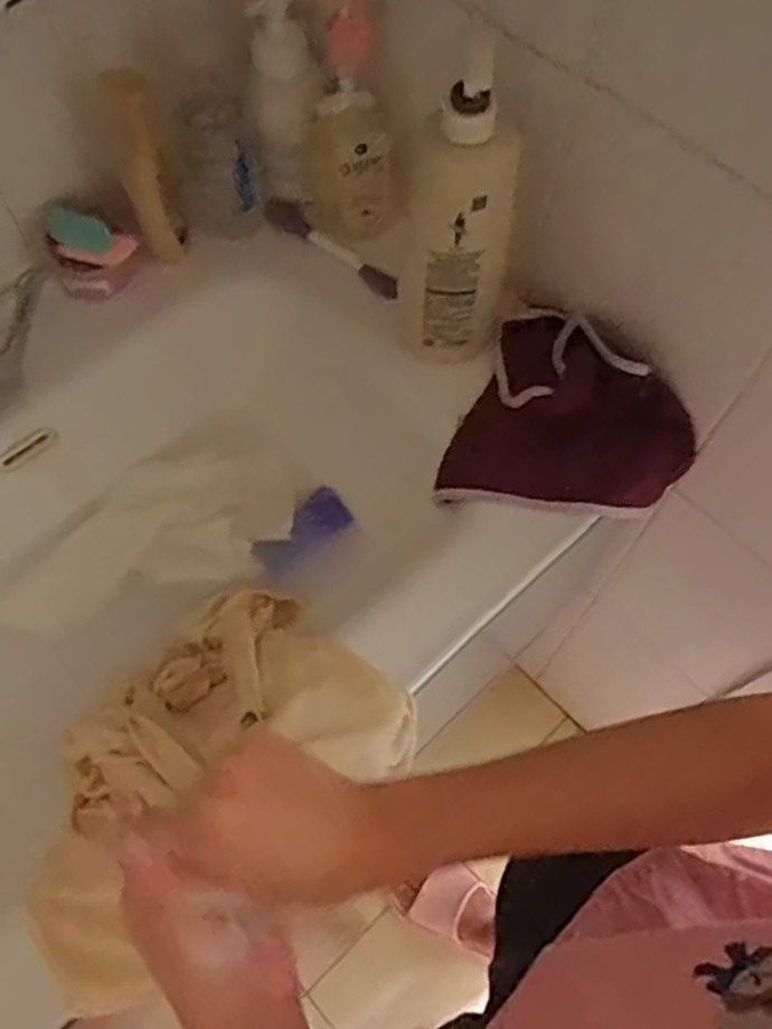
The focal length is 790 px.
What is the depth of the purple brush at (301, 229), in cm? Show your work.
Edges: (265, 203), (397, 291)
True span across the view ≈ 14.9 cm
Span in the image = √((397 - 265)² + (291 - 203)²) = 159 px
Distance = focal length · true span / span in the image = 790 · 14.9 / 159 = 74.0 cm
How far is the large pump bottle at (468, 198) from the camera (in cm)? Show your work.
Edges: (483, 35), (449, 362)
True span across the view ≈ 23.9 cm
Span in the image = √((483 - 449)² + (362 - 35)²) = 329 px
Distance = focal length · true span / span in the image = 790 · 23.9 / 329 = 57.4 cm
